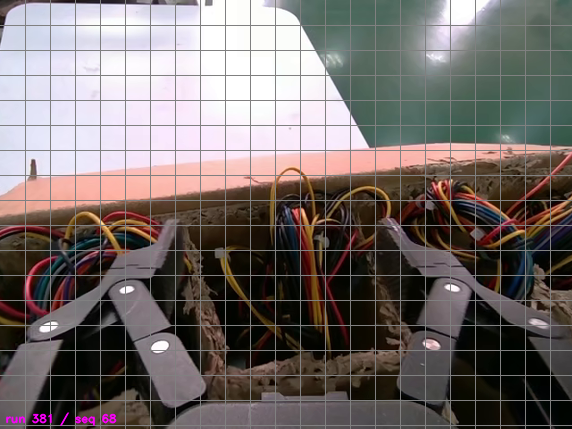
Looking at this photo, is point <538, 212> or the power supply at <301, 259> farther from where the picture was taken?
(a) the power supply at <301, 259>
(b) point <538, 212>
(b) point <538, 212>
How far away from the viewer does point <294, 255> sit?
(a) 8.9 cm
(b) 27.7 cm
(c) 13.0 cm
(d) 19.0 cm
(d) 19.0 cm
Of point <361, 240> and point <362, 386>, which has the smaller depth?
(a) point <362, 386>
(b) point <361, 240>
(a) point <362, 386>
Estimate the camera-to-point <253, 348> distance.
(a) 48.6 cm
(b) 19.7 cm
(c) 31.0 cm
(b) 19.7 cm
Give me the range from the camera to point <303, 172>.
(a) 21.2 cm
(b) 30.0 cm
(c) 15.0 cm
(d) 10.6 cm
(a) 21.2 cm
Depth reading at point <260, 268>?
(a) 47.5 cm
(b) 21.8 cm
(b) 21.8 cm
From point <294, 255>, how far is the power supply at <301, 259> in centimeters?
0.4 cm
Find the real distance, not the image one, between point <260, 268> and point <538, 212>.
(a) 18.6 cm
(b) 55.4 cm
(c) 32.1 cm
(a) 18.6 cm
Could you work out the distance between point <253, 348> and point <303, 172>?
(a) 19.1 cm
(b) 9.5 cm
(b) 9.5 cm
